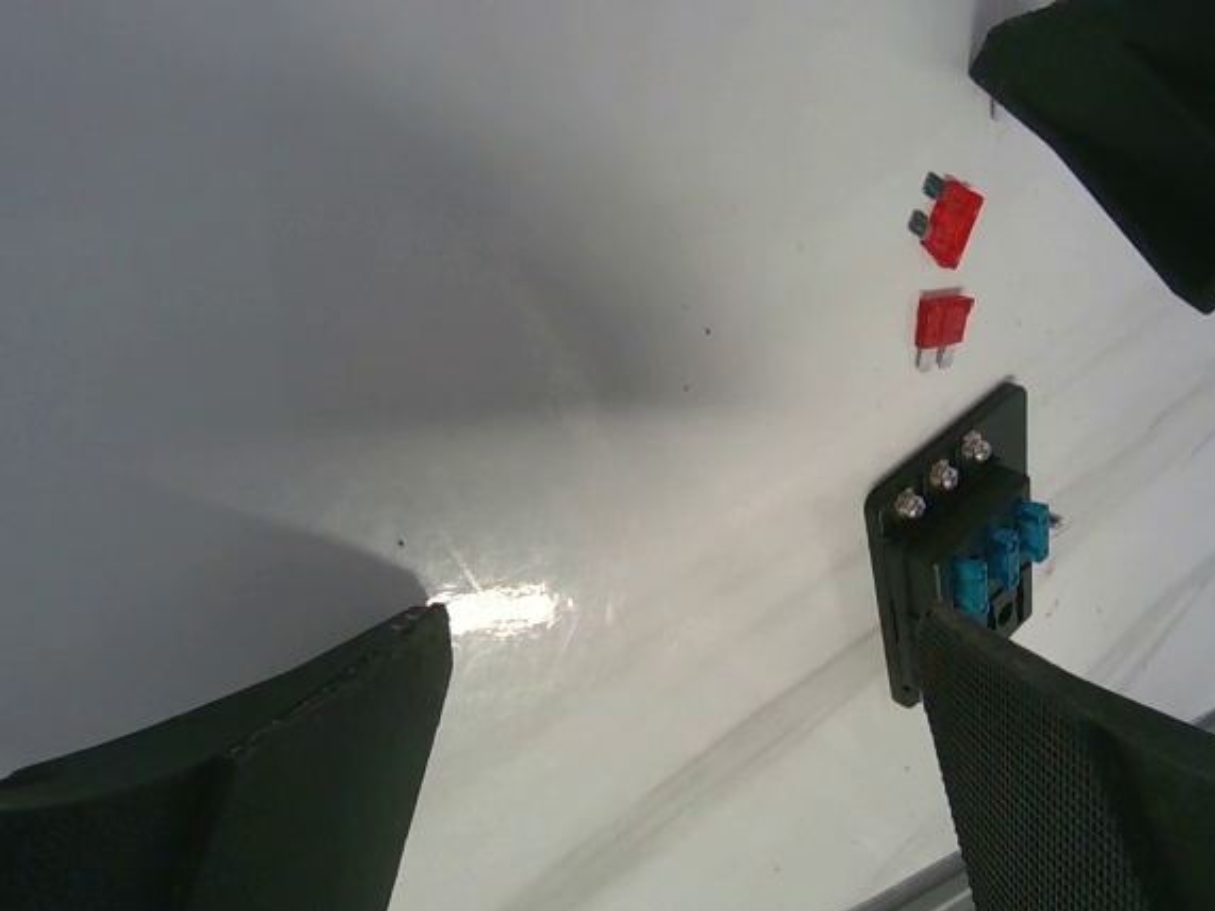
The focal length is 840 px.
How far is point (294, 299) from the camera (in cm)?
12.0
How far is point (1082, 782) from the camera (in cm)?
8.1
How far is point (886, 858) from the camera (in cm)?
30.7
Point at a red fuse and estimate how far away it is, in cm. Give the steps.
Position in the image: (943, 233)
Edge pixels: (930, 252), (959, 181)
Span in pixels = sqrt((959 - 930)^2 + (252 - 181)^2) = 77 px
Real span: about 1.8 cm
Depth = focal length * real span / span in pixels = 840 * 1.8 / 77 = 19.6 cm
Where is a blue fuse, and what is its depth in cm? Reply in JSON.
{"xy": [1005, 543], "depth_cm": 22.6}
